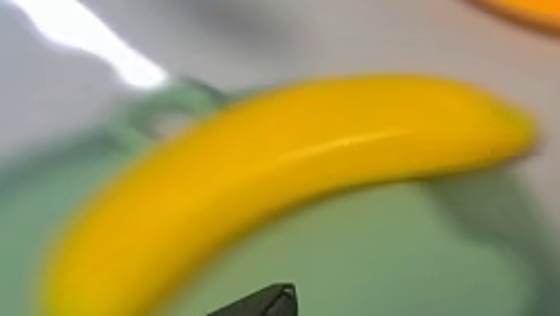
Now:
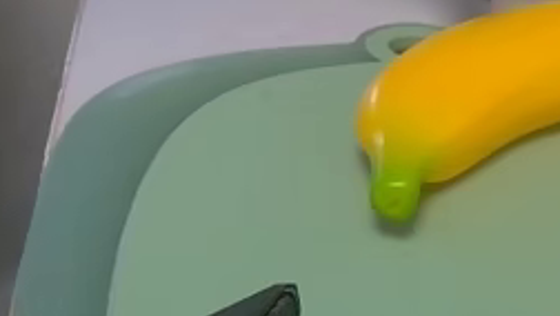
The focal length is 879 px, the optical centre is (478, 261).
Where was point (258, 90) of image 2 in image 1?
[17, 206]
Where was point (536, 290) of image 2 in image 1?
out of view
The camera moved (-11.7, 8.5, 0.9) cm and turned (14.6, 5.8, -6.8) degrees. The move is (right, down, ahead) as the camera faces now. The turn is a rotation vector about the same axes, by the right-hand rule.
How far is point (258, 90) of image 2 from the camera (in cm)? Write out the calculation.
Match in image 1: (17, 206)
Lens distortion: small
With the camera's turn undone = (17, 206) rotated by (-14.6, -5.8, 6.8) degrees = (-111, 371)
Parallax in x = -111 - 258 = -369 px
Pixels from centre = -111 - 478 = -589 px
Depth = (focal length × move right - pixels from centre × move ahead) / parallax = (879 × (-11.7) - (-589) × 0.9) / (-369) = (-10284.3 - (-530.1)) / (-369) = -9754.2 / (-369) = 26.4 cm
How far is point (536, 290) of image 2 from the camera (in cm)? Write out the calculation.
Match in image 1: out of view, so can't triangulate
Depth by eye ≈ 19.8 cm
